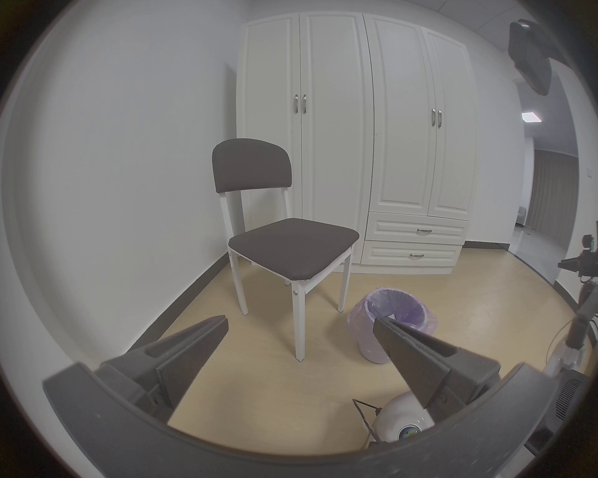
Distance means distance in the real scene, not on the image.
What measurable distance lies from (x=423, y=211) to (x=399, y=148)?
40.9cm

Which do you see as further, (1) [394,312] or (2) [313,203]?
(2) [313,203]

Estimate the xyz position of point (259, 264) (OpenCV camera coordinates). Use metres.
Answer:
(-0.111, 0.071, 0.449)

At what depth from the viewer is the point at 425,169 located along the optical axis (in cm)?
74.7

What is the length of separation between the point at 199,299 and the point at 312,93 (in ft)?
4.420

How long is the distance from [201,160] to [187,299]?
847 millimetres

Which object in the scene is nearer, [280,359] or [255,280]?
[280,359]

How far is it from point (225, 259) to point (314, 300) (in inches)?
29.88

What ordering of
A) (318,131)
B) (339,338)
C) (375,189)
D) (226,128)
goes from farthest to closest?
(226,128) > (375,189) > (318,131) > (339,338)

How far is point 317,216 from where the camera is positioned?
38.25 inches

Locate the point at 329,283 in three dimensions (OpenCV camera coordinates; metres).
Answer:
(0.197, 0.279, 1.013)

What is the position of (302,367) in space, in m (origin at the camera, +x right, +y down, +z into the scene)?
(0.015, 0.489, 0.516)

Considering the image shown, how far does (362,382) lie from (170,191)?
3.889 feet

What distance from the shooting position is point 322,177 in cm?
87.6

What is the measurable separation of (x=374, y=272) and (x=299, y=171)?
0.843 metres

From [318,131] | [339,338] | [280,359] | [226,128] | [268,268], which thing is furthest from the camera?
[226,128]

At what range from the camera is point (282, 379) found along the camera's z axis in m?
0.471

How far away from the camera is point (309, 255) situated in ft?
1.442

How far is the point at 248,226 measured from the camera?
1.062 m

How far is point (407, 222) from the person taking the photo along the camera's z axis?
882mm

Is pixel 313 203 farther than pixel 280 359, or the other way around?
pixel 313 203

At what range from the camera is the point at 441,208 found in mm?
810

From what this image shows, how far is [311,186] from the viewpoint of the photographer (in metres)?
0.907
